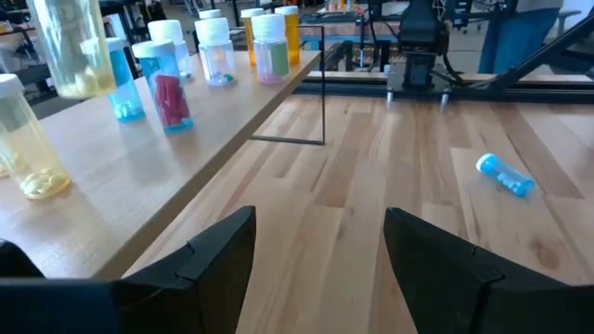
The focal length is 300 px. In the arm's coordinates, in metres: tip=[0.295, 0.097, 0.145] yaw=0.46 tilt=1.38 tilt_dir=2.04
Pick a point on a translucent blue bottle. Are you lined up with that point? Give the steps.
Translucent blue bottle: at (492, 166)
Spot straight below the gripper: below the picture
Error right in the picture: about 0.228 m
Error up in the picture: about 0.246 m
Picture right, in the arm's axes = (cos(yaw), sin(yaw)) = (cos(0.46), sin(0.46)) = (0.896, 0.444)
Picture up, in the arm's axes = (-sin(yaw), cos(yaw)) = (-0.444, 0.896)
Move = error right * picture right + error up * picture up = 0.228 * (0.896, 0.444) + 0.246 * (-0.444, 0.896) = (0.095, 0.322) m
Goal = tip + move = (0.295, 0.097) + (0.095, 0.322) = (0.390, 0.419) m
Distance to move = sqrt(0.095^2 + 0.322^2) = 0.336 m
Lined up (within 0.02 m)? 0.336 >= 0.02, so no
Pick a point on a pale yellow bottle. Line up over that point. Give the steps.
Pale yellow bottle: at (35, 170)
Spot straight below the gripper: below the picture
Error right in the picture: about -0.154 m
Error up in the picture: about 0.055 m
Picture right, in the arm's axes = (cos(yaw), sin(yaw)) = (cos(0.46), sin(0.46)) = (0.896, 0.444)
Picture up, in the arm's axes = (-sin(yaw), cos(yaw)) = (-0.444, 0.896)
Move = error right * picture right + error up * picture up = -0.154 * (0.896, 0.444) + 0.055 * (-0.444, 0.896) = (-0.162, -0.019) m
Goal = tip + move = (0.295, 0.097) + (-0.162, -0.019) = (0.133, 0.078) m
Distance to move = sqrt((-0.162)^2 + (-0.019)^2) = 0.163 m
Lined up to begin with (within 0.02 m)? 0.163 >= 0.02, so no
